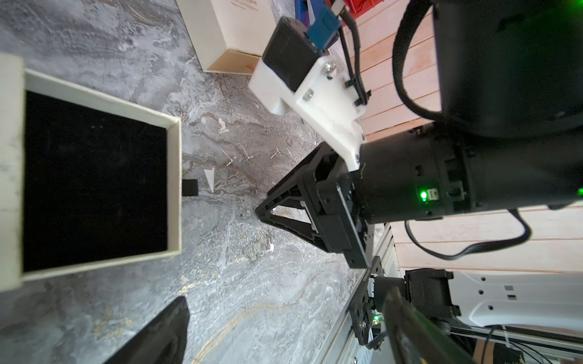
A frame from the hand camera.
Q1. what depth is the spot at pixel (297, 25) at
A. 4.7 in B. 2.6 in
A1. A

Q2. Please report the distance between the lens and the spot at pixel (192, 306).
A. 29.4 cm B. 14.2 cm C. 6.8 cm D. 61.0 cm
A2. B

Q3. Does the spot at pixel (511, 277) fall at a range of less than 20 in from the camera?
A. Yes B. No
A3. A

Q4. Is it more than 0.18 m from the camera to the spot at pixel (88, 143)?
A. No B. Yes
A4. A

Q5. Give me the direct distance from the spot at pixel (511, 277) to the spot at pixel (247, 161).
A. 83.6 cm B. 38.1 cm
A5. B

